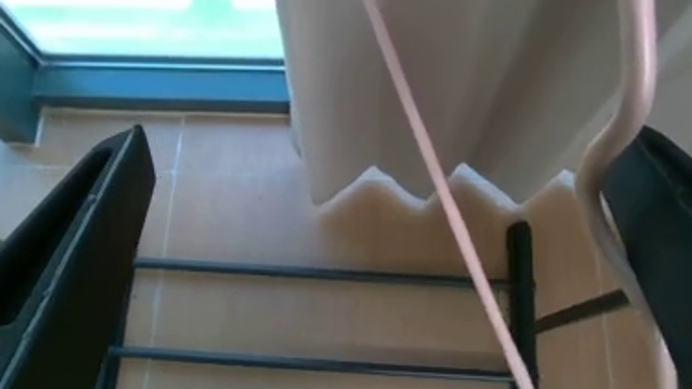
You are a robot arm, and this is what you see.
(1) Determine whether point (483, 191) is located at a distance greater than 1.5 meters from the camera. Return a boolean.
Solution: False
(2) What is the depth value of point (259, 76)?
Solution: 1.27 meters
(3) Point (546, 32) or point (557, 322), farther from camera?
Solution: Point (557, 322)
